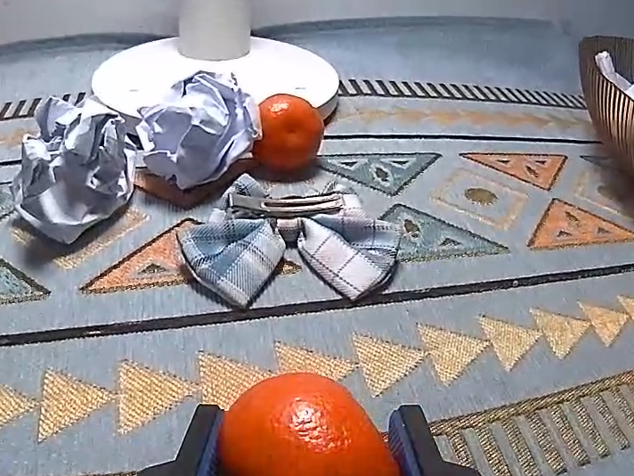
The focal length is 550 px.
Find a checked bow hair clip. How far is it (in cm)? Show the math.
Location: (232, 253)
Edge pixels: (180, 246), (401, 232)
Size in the image = √((401 − 180)² + (246 − 232)²) = 221 px
Real size ≈ 8.8 cm
Depth = focal length × real size ÷ size in the image = 550 × 8.8 ÷ 221 = 21.9 cm
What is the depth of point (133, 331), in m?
0.189
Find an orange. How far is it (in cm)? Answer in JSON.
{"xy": [307, 458], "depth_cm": 9.4}
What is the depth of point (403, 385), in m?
0.181
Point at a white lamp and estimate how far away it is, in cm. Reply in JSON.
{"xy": [213, 36], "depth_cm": 33.5}
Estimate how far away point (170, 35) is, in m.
0.402
